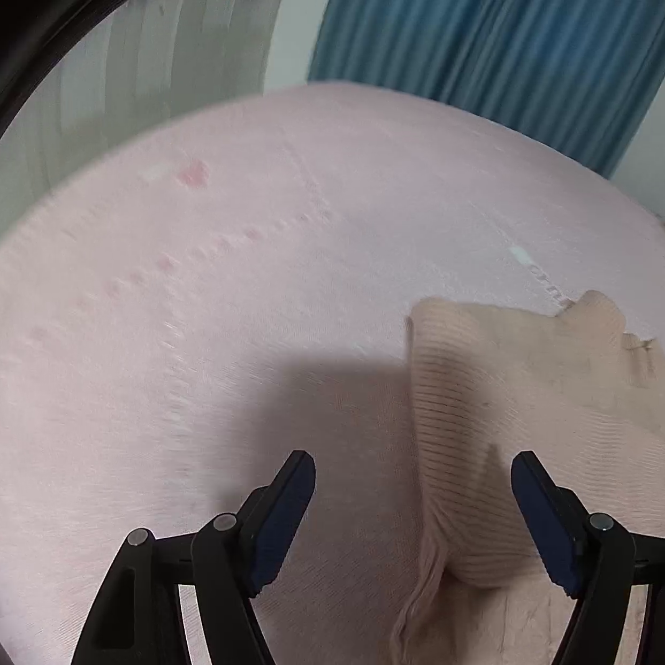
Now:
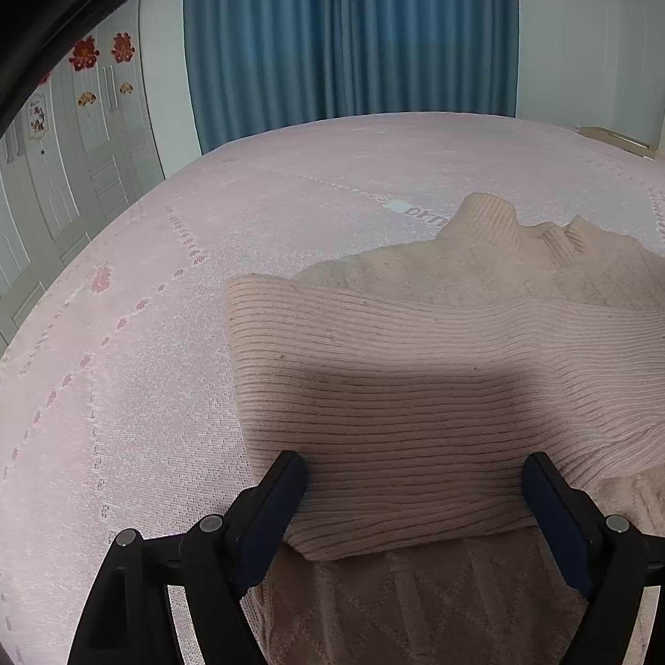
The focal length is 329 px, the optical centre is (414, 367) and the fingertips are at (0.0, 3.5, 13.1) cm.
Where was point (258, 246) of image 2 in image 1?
[390, 232]
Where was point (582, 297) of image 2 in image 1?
[643, 420]
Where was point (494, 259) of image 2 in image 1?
[598, 362]
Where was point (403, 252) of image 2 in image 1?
[534, 322]
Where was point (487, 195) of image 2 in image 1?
[607, 298]
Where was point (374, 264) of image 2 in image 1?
[513, 325]
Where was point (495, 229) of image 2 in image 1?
[604, 333]
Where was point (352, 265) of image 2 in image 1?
[498, 319]
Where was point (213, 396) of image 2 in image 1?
[351, 393]
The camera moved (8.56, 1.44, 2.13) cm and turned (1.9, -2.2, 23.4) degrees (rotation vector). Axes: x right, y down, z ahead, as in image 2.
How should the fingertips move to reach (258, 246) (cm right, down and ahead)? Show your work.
Match in image 1: (390, 232)
Lens distortion: too large to triangulate
Depth: about 25.0 cm
Right of the camera: about -13.6 cm
Down from the camera: about -10.6 cm
From the fingertips = (right, down, depth) - fingertips = (-13.6, -10.6, 25.0) - (0.0, 3.5, 13.1) = (-13.6, -14.1, 11.9) cm
Would the fingertips close on that exact spot? no
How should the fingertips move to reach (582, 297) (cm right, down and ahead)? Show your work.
Match in image 1: (643, 420)
Lens distortion: too large to triangulate
Depth: about 17.9 cm
Right of the camera: about 10.3 cm
Down from the camera: about -4.3 cm
From the fingertips = (right, down, depth) - fingertips = (10.3, -4.3, 17.9) - (0.0, 3.5, 13.1) = (10.3, -7.8, 4.8) cm
Would the fingertips close on that exact spot? no
